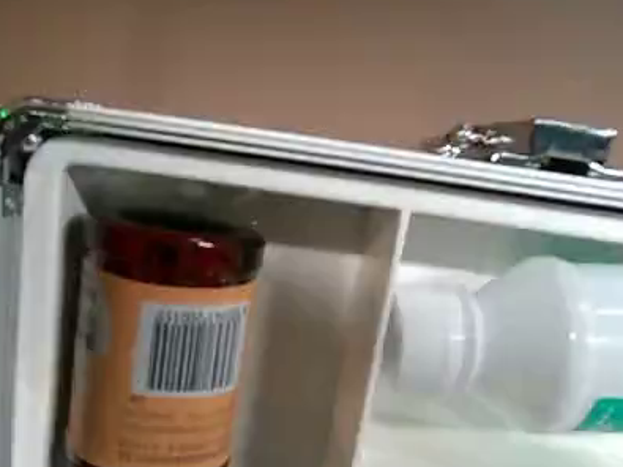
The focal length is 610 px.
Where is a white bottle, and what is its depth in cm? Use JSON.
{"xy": [559, 347], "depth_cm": 14.0}
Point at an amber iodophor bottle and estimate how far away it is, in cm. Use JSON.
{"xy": [166, 278], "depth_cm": 13.1}
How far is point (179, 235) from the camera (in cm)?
13.1
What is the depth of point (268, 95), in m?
0.239
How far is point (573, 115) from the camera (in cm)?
24.0
